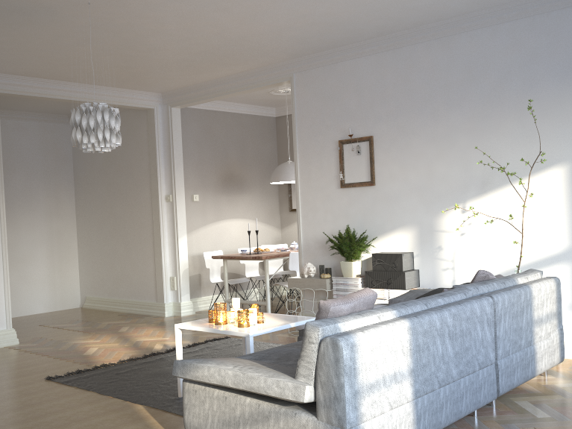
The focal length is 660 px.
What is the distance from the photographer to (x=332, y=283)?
640 cm

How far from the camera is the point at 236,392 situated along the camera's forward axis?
3219 millimetres

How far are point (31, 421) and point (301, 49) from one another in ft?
13.5

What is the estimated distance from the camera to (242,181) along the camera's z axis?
30.7ft

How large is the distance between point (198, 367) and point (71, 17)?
307 cm

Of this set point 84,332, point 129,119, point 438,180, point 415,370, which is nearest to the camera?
point 415,370

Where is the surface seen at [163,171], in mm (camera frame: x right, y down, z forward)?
(-1543, -536, 8294)

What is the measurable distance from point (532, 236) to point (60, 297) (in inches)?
259

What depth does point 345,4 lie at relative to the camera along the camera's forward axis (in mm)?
5109

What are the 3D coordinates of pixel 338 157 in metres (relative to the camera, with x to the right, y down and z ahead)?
(0.51, -0.57, 6.57)

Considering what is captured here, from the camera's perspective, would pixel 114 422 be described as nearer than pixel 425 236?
Yes

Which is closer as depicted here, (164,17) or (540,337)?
(540,337)

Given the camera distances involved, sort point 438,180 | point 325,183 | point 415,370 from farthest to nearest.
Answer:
point 325,183 > point 438,180 > point 415,370

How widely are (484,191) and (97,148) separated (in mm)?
3152

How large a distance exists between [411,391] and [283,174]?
5339 millimetres

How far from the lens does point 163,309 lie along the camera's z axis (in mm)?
8210

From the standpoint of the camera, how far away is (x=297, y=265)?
7.45 metres

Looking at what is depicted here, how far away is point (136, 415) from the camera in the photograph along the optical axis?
13.4 feet

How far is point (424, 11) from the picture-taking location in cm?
541

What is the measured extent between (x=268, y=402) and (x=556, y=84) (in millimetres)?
3566

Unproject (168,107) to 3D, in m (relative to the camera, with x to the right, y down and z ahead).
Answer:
(-1.46, -1.33, 8.24)

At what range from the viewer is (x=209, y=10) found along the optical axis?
5025mm

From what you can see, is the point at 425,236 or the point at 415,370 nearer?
the point at 415,370
